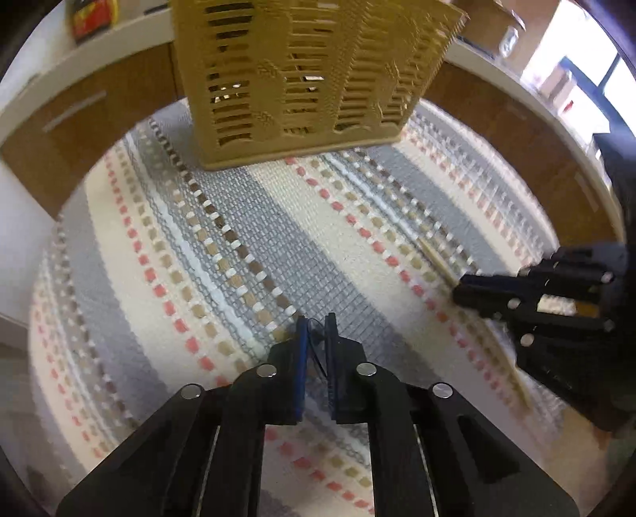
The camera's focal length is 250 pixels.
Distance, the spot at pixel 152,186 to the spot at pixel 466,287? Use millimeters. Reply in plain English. It's about 238 mm.
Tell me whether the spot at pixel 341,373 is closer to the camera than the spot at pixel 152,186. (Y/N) Y
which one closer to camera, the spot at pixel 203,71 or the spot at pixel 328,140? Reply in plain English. Pretty sure it's the spot at pixel 203,71.
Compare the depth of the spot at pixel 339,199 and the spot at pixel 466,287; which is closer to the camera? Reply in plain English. The spot at pixel 466,287, it seems.
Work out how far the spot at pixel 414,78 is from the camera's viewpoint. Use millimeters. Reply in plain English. Maybe 133 mm.
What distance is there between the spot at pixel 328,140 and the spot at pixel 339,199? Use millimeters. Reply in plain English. 52 mm or so.
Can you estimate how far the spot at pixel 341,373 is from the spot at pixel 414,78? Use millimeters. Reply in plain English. About 197 mm apart.
